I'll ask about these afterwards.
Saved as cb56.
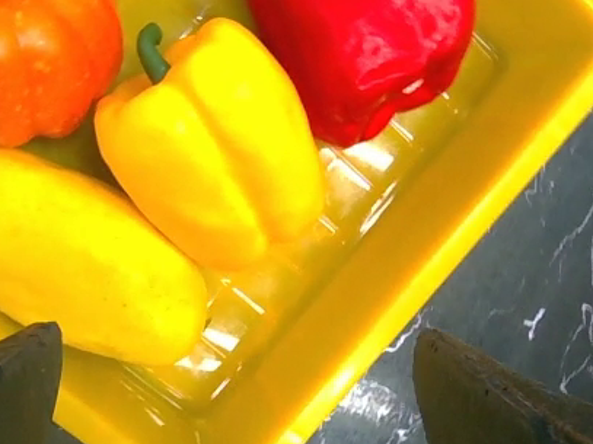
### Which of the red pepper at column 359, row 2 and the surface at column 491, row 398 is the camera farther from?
red pepper at column 359, row 2

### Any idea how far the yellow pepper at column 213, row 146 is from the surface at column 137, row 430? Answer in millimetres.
110

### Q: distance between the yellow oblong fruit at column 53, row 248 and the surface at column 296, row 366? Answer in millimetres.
106

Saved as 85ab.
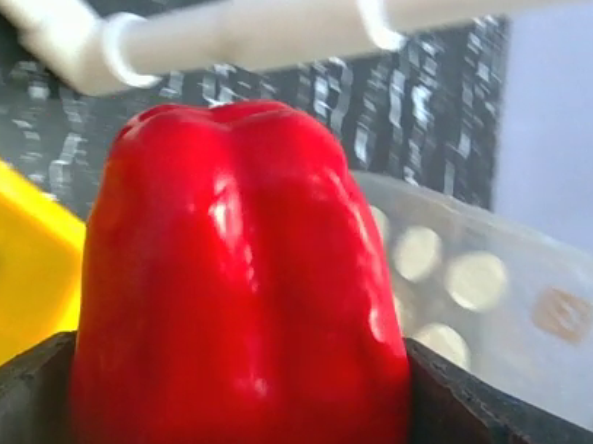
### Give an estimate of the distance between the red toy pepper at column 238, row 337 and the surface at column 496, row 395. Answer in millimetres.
42

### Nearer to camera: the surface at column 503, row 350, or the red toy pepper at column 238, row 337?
red toy pepper at column 238, row 337

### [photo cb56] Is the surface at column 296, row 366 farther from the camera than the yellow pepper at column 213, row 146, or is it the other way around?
surface at column 296, row 366

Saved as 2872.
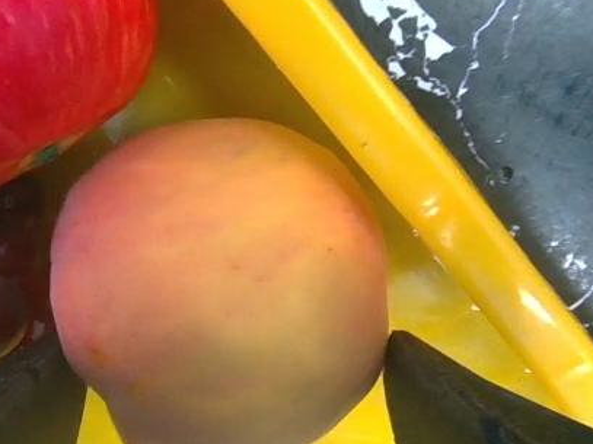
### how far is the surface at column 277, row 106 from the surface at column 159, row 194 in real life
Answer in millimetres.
58

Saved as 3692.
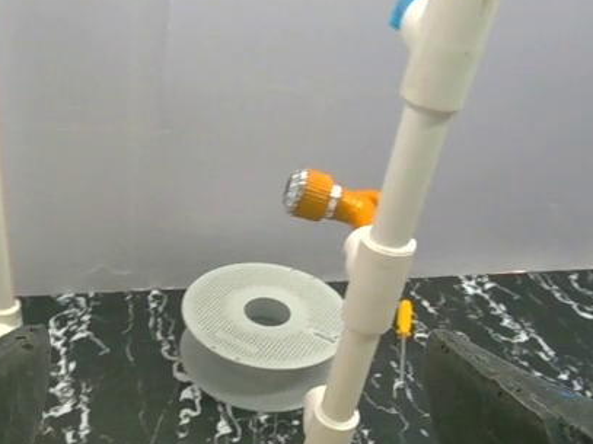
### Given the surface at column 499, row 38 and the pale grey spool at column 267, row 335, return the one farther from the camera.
surface at column 499, row 38

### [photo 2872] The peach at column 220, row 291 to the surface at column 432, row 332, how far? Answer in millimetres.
95

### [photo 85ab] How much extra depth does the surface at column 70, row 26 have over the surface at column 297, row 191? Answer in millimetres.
171

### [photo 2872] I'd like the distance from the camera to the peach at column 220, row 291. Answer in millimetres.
110

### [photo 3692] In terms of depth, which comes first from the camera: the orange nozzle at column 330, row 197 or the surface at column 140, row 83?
orange nozzle at column 330, row 197

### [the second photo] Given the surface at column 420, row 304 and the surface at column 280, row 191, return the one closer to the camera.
surface at column 280, row 191

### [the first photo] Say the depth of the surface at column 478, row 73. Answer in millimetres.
296

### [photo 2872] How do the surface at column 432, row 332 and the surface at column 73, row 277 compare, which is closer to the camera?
surface at column 73, row 277

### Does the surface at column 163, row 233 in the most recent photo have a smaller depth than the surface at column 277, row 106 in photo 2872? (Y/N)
N

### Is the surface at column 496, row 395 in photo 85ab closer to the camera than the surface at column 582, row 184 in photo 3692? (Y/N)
Y

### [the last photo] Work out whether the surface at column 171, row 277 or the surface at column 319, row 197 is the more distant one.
surface at column 171, row 277

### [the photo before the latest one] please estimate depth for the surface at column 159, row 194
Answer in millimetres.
116

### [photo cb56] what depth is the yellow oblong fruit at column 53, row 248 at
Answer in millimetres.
206

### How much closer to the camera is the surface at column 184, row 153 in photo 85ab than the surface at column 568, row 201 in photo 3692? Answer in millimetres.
886

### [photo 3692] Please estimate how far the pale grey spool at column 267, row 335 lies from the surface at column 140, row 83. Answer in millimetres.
316

